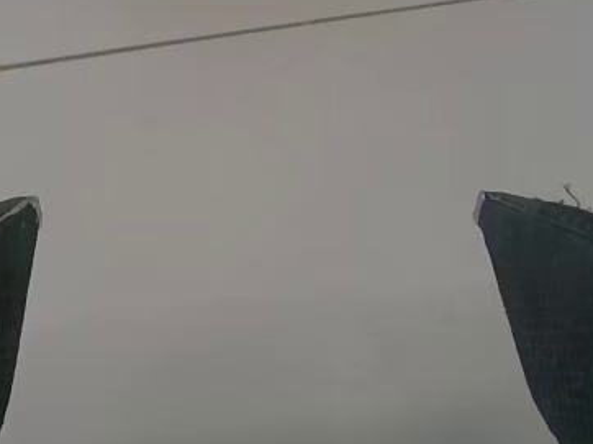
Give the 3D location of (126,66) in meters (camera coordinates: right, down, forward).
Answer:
(-0.060, -0.055, 0.216)

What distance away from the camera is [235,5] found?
0.765ft

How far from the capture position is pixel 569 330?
0.08 m

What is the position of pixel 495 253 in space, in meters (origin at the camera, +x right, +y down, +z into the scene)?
(0.030, 0.005, 0.102)

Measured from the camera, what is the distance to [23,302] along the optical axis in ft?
0.30

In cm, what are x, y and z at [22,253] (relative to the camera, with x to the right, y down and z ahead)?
(-4.1, 0.5, 9.1)

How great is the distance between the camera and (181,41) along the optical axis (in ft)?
0.73

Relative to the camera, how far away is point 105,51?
223mm

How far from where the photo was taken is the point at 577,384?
8.1 centimetres

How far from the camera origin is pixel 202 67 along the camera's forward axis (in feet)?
0.70

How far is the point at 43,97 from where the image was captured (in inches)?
8.20

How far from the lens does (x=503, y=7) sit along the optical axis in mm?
222
